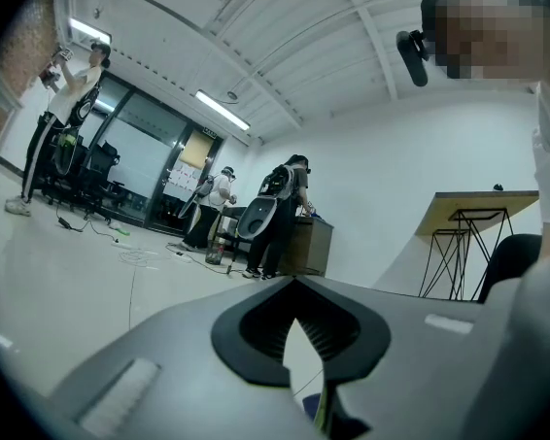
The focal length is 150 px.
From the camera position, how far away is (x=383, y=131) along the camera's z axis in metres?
1.446

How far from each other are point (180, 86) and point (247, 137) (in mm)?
2010

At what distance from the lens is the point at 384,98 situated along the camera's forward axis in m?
1.496

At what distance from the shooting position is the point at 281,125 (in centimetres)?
287.9

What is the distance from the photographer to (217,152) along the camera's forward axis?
3.305 metres

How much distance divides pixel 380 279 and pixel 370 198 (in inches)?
34.61

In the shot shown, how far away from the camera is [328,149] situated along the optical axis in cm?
202.3

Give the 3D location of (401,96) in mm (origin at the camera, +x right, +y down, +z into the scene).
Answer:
(1860, -1823, 1259)

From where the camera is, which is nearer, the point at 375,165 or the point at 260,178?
the point at 375,165

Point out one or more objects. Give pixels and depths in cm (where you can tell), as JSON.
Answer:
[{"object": "toilet brush", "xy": [325, 417]}, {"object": "brown cabinet", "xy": [310, 242], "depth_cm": 135.9}]

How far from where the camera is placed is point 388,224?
49.69 inches

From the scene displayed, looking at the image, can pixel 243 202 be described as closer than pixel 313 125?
No

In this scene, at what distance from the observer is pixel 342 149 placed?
1.852 m

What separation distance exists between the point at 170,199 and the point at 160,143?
1.232 m

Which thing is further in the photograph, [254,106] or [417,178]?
[254,106]

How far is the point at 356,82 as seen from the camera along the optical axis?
1.459 meters

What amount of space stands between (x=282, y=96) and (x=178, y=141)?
7.911ft

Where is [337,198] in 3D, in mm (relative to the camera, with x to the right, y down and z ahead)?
(794, -266, 1741)
